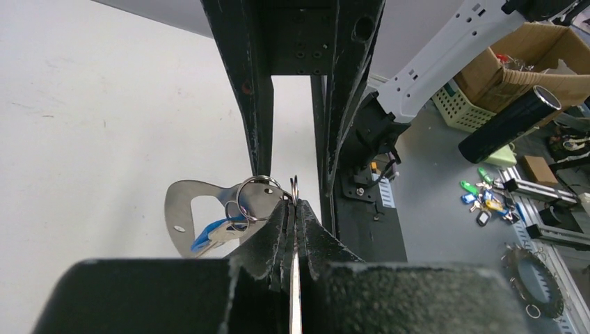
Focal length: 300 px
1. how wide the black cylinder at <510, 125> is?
7.1 cm
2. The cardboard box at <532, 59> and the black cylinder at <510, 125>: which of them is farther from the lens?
the cardboard box
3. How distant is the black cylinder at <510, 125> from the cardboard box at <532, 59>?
32.4 cm
